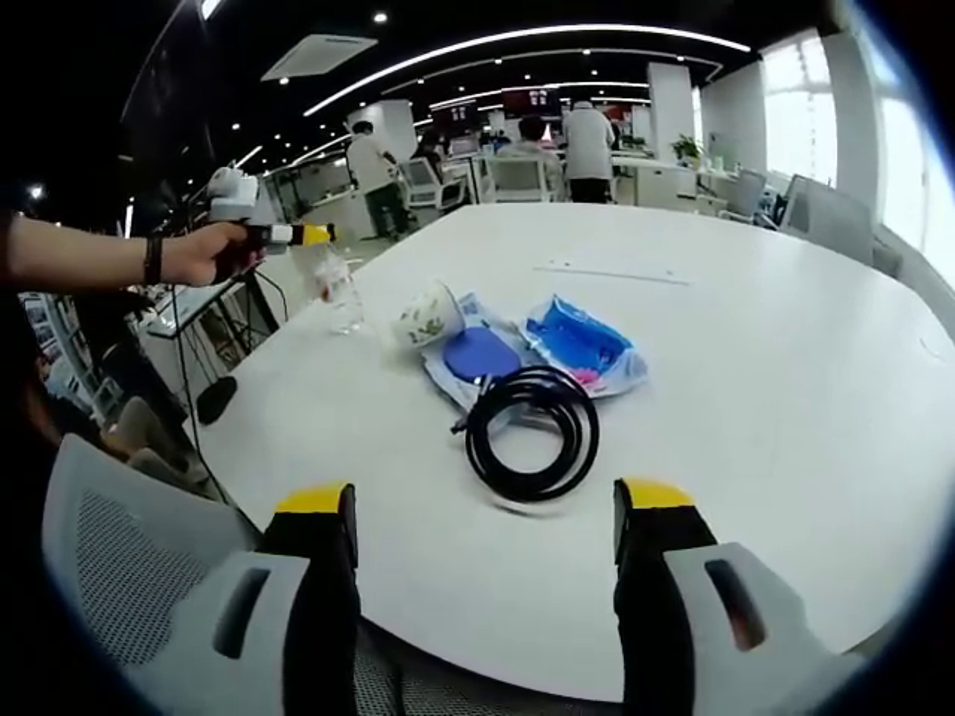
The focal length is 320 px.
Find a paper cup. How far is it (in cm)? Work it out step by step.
Position in the image: (433, 316)
Edges: (394, 333), (456, 302)
Size in the image = √((456 − 394)² + (333 − 302)²) = 69 px
Real size ≈ 8.1 cm
Depth = focal length × real size / size in the image = 320 × 8.1 / 69 = 37.6 cm
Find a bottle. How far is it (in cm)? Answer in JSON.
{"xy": [333, 275], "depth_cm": 42.7}
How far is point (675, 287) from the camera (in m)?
0.457
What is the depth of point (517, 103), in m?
2.443
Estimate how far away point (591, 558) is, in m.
0.179
